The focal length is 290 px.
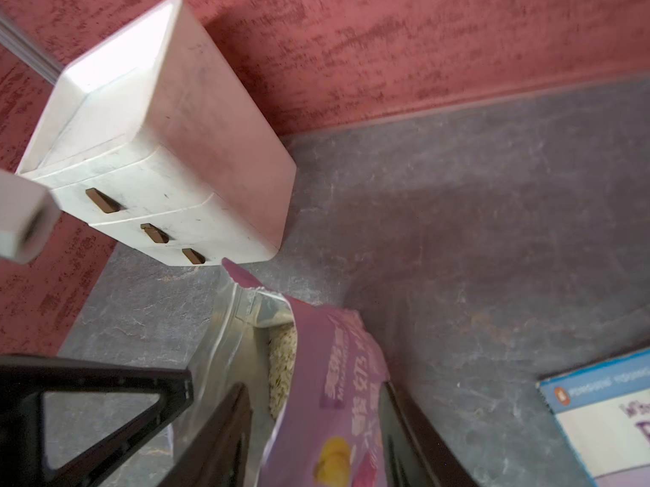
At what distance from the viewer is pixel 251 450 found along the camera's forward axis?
0.153 m

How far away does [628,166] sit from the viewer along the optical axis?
31.7cm

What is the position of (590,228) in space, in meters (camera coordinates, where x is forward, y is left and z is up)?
(0.306, -0.271, 0.014)

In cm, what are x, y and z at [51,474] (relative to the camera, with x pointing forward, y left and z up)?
(11.4, 11.1, -8.8)

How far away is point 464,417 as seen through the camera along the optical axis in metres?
0.281

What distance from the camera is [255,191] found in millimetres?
406

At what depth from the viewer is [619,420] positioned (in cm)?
23.7

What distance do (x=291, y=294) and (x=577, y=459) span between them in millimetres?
318

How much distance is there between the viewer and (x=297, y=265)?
43.2 cm

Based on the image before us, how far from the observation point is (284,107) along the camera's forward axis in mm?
550

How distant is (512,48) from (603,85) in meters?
0.115

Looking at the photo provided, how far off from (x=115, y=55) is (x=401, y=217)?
448mm

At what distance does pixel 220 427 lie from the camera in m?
0.073

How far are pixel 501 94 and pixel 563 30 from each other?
3.31 inches

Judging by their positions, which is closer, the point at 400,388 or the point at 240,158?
the point at 400,388

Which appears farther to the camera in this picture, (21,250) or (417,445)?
(21,250)

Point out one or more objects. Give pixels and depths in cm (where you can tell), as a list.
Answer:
- white three-drawer box (175,161): 28.9 cm
- pouch (350,361)
- blue dog-picture book (638,417): 23.4 cm

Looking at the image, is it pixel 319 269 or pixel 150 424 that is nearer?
pixel 150 424
